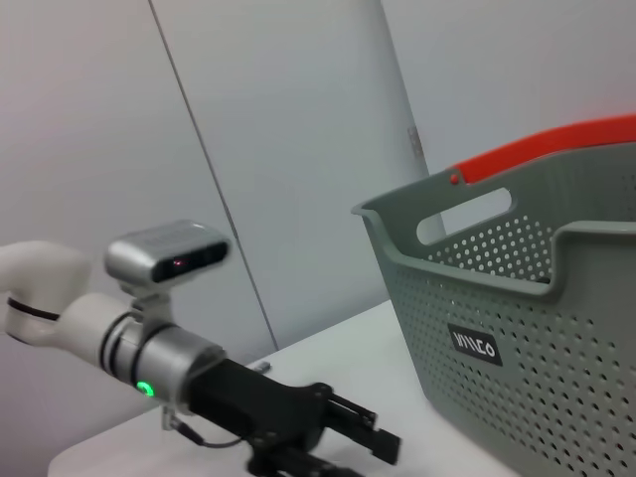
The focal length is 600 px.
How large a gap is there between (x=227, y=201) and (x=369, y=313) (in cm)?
25.8

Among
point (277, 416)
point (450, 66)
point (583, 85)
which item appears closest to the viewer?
point (277, 416)

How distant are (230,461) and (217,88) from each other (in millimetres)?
484

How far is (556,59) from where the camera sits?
61.8 cm

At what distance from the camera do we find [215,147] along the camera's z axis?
0.831 meters

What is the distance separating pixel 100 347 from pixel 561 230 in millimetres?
345

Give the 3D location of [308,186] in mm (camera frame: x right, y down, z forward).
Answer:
(-23, -80, 883)

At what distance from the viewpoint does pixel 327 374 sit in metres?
0.703

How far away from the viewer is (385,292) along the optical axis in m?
0.941

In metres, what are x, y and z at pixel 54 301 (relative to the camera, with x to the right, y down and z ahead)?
(-0.221, 0.050, 0.496)

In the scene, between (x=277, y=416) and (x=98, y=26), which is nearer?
(x=277, y=416)

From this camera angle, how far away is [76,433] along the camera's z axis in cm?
80.3

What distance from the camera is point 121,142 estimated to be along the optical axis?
0.789 metres

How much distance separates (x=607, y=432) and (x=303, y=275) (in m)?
0.611

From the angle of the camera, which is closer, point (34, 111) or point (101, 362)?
point (101, 362)

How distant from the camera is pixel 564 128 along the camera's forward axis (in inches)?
23.70

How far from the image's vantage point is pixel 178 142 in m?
0.813

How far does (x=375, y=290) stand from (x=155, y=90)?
16.98 inches

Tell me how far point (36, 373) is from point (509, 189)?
0.625m

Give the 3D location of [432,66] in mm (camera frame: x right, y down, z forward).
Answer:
(146, -234, 810)

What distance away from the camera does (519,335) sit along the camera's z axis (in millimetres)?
353

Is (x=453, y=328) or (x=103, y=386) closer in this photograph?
(x=453, y=328)

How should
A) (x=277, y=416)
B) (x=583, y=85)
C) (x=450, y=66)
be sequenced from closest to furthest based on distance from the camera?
(x=277, y=416)
(x=583, y=85)
(x=450, y=66)
